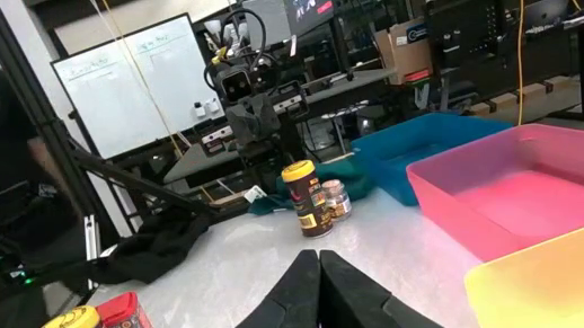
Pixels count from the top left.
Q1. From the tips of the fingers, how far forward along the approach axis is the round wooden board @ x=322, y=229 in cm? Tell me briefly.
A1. I don't see any round wooden board in this image.

